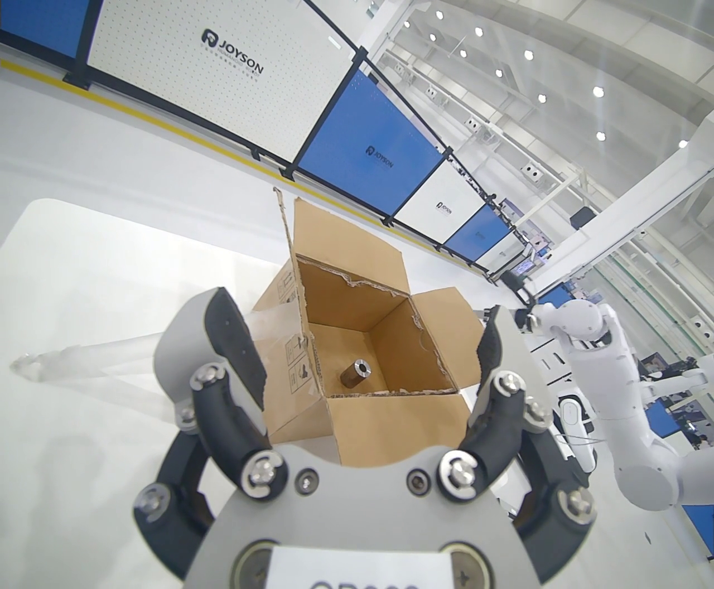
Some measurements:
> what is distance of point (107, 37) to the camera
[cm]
It's about 135.0cm away.
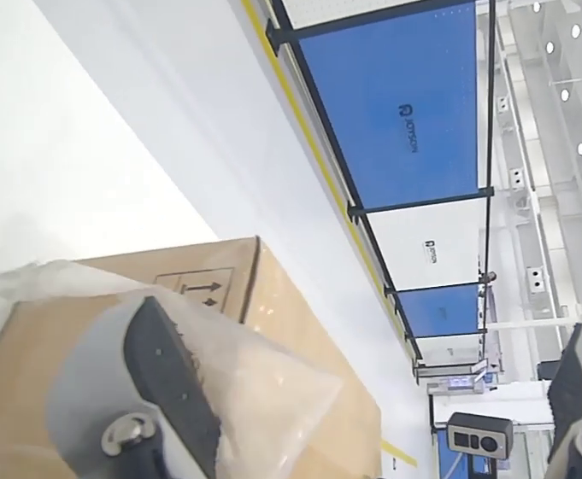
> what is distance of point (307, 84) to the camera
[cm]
It's about 258.9cm away.
